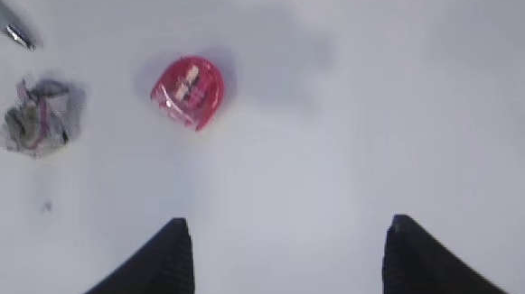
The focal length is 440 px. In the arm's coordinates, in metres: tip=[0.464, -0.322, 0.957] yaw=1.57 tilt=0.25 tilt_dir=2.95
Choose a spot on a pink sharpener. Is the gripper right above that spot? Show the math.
Pink sharpener: at (187, 91)
Where the gripper would land: (269, 130)
Error right in the image ~ -0.048 m
Error up in the image ~ 0.026 m
Image right, in the arm's axes = (cos(yaw), sin(yaw)) = (cos(1.57), sin(1.57)) = (0.001, 1.000)
Image up, in the arm's axes = (-sin(yaw), cos(yaw)) = (-1.000, 0.001)
Move = error right * image right + error up * image up = -0.048 * (0.001, 1.000) + 0.026 * (-1.000, 0.001) = (-0.026, -0.048) m
Target = tip + move = (0.464, -0.322) + (-0.026, -0.048) = (0.438, -0.370) m
Length of the move = sqrt((-0.026)**2 + (-0.048)**2) = 0.055 m
Lined up (within 0.02 m)? 0.055 >= 0.02, so no
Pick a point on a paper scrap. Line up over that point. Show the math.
Paper scrap: at (35, 116)
Where the gripper would land: (269, 130)
Error right in the image ~ -0.131 m
Error up in the image ~ 0.013 m
Image right, in the arm's axes = (cos(yaw), sin(yaw)) = (cos(1.57), sin(1.57)) = (0.001, 1.000)
Image up, in the arm's axes = (-sin(yaw), cos(yaw)) = (-1.000, 0.001)
Move = error right * image right + error up * image up = -0.131 * (0.001, 1.000) + 0.013 * (-1.000, 0.001) = (-0.013, -0.131) m
Target = tip + move = (0.464, -0.322) + (-0.013, -0.131) = (0.451, -0.453) m
Length of the move = sqrt((-0.013)**2 + (-0.131)**2) = 0.132 m
Lined up before moving (within 0.02 m)? 0.132 >= 0.02, so no
